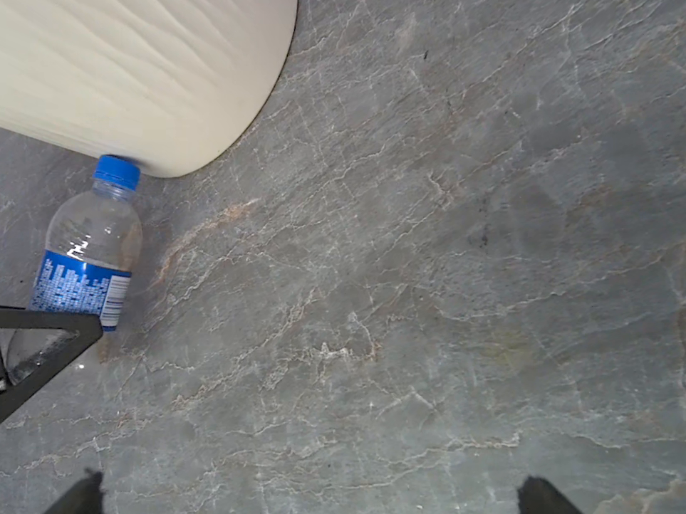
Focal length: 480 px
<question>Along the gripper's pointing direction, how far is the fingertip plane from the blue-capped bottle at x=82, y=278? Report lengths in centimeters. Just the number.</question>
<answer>22.4</answer>
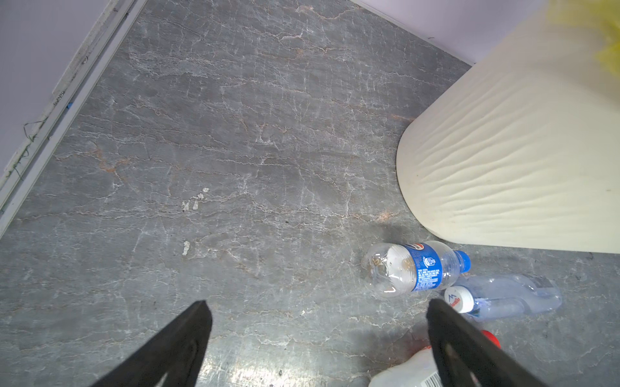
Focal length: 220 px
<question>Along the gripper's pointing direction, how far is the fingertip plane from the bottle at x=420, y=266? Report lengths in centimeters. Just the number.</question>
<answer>13.8</answer>
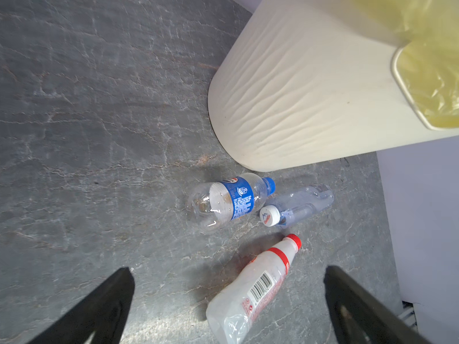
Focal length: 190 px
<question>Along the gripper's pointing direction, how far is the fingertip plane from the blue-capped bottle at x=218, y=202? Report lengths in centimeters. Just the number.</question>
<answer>14.5</answer>
